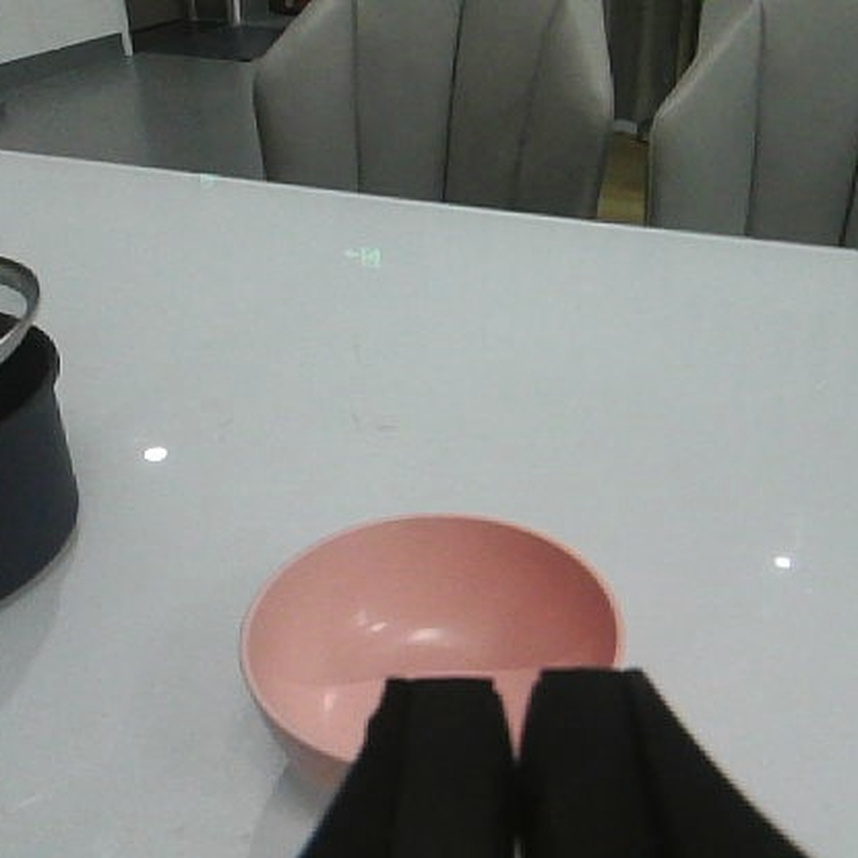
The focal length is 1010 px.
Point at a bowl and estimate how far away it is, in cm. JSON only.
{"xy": [404, 598], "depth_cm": 40.8}
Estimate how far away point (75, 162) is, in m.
1.001
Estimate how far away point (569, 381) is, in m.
0.636
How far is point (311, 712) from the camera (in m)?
0.374
